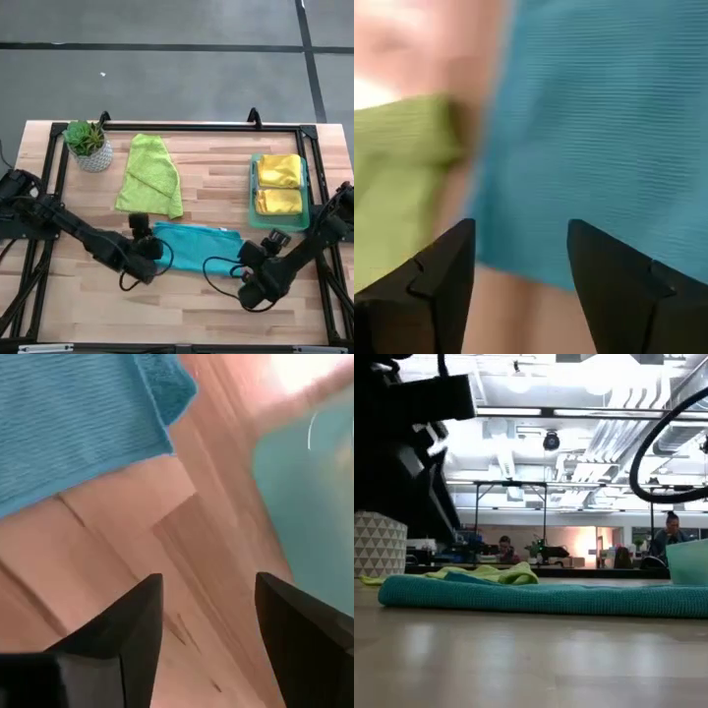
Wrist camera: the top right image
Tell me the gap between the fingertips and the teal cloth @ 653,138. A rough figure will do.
Around 8 cm.
